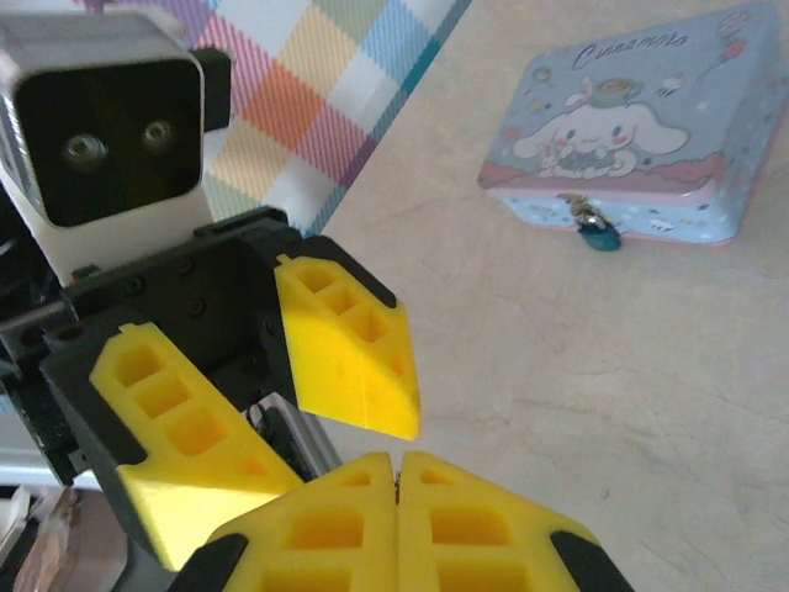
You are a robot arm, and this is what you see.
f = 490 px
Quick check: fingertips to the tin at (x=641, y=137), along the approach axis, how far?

25.3 cm

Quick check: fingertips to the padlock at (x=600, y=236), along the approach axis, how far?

27.5 cm

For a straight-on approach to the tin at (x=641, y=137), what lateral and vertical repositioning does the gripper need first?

15.8 cm right, 2.9 cm up

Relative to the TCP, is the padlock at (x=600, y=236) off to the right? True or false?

true

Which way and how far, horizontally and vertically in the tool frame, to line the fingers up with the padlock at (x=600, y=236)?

15.5 cm right, 4.5 cm down

